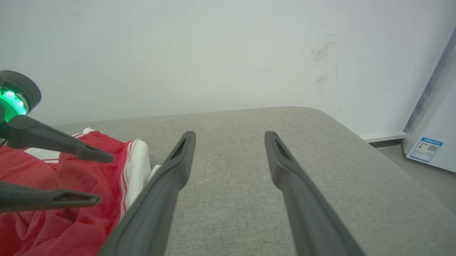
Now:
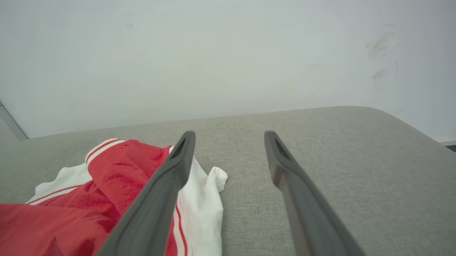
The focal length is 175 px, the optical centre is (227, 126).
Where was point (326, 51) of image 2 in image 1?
[276, 55]
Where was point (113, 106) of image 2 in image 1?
[57, 102]
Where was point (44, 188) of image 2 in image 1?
out of view
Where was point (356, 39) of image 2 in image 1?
[302, 46]
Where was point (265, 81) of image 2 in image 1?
[222, 80]
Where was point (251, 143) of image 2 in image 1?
[199, 141]
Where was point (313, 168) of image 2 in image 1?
[251, 163]
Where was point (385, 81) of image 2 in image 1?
[327, 84]
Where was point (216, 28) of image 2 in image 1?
[171, 24]
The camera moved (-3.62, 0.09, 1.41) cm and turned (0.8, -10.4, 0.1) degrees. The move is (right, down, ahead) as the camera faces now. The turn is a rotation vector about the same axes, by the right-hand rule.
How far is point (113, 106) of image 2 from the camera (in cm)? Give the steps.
Match in image 1: (57, 102)
Lens distortion: too large to triangulate
Depth by eye ≈ 63.2 cm
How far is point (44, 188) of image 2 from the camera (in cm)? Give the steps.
Match in image 1: out of view, so can't triangulate
Depth by eye ≈ 26.6 cm
